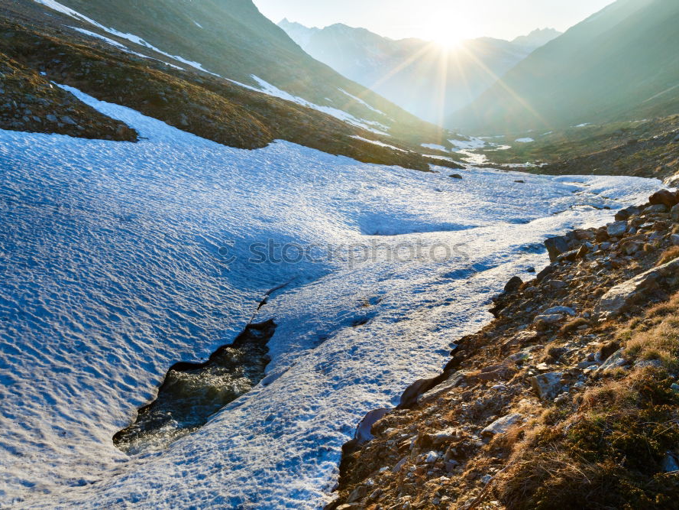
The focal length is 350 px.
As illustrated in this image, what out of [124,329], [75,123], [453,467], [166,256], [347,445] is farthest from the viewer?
[75,123]

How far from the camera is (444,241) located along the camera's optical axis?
23.2 m

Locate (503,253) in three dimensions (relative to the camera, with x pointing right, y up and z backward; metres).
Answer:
(9.08, 0.09, -19.54)

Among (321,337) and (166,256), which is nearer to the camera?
(321,337)

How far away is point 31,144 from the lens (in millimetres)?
20420

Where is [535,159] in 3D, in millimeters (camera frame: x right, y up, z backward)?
(41333, 20212, -74647)

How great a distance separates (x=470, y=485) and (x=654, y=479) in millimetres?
2533

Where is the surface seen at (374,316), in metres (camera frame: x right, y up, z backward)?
(1.45, -2.55, -14.59)

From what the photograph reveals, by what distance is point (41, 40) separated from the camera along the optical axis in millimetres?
34144

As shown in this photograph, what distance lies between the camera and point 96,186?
19.7 m

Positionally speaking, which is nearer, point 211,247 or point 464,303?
point 464,303

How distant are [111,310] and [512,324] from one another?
14841 mm

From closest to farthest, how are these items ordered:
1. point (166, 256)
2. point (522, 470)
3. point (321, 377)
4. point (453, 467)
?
point (522, 470), point (453, 467), point (321, 377), point (166, 256)

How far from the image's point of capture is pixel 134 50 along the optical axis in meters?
59.9

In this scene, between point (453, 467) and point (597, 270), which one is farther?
point (597, 270)

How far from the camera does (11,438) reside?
9392 millimetres

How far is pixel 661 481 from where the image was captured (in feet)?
14.6

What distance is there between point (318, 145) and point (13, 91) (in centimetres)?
2648

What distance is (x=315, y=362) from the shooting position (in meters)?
12.4

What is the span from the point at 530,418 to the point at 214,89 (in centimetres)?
5210

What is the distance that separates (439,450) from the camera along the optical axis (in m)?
7.06

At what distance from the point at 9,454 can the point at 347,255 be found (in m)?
16.4

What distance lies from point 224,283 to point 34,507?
416 inches
